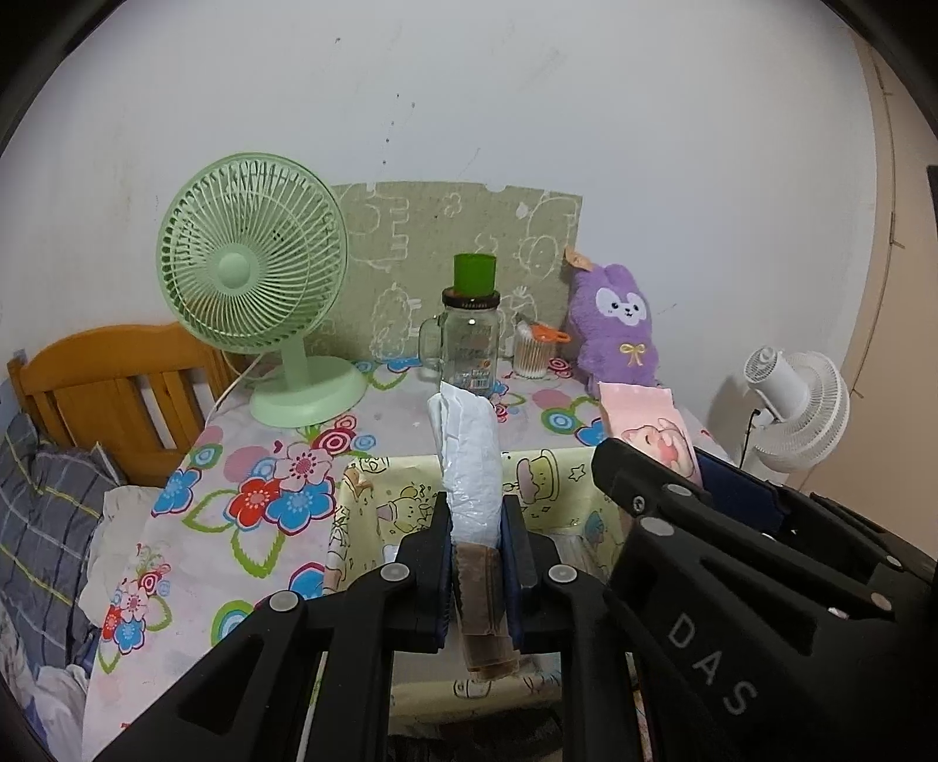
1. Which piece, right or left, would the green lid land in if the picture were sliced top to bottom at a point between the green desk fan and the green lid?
right
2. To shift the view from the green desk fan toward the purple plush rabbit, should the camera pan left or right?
right
